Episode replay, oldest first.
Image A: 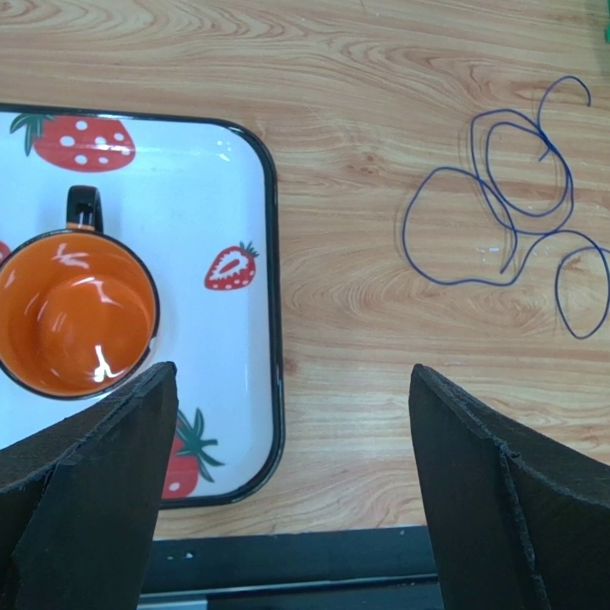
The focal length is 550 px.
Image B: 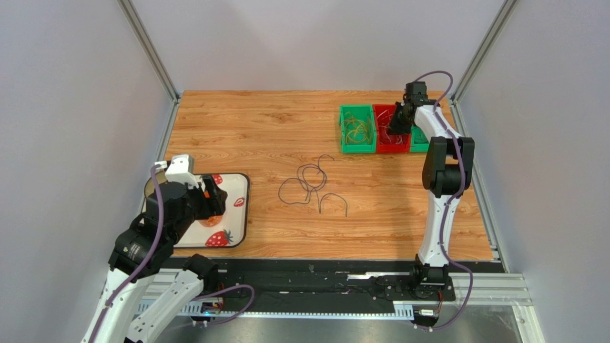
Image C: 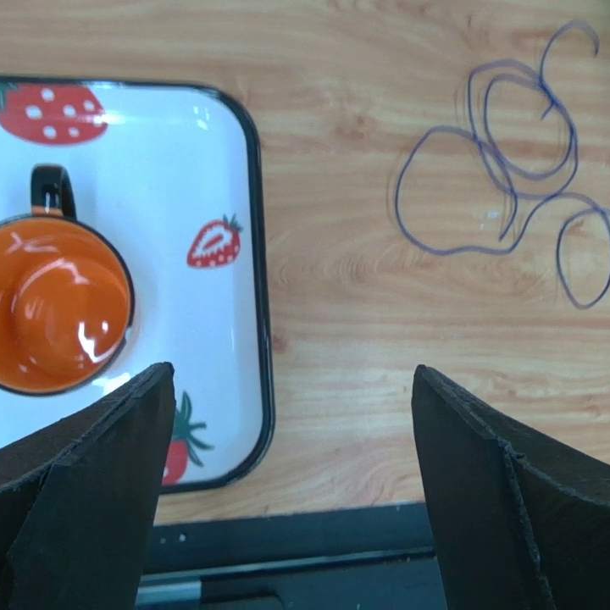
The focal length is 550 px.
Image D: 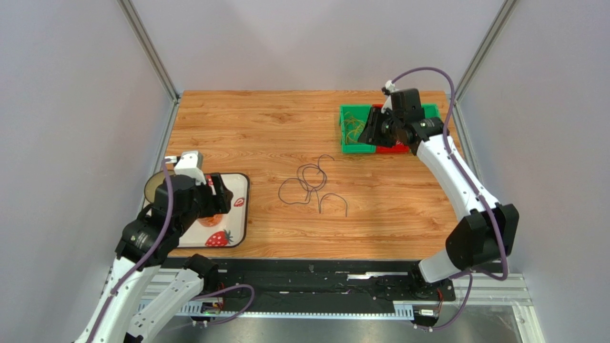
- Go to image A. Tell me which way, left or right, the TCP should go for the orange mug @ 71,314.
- left
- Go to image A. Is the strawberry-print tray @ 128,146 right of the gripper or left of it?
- left
